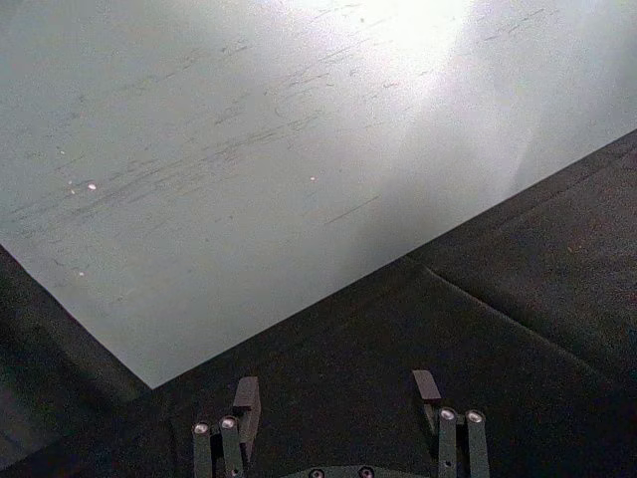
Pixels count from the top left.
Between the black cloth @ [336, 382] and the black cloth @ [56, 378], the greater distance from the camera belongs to the black cloth @ [56, 378].
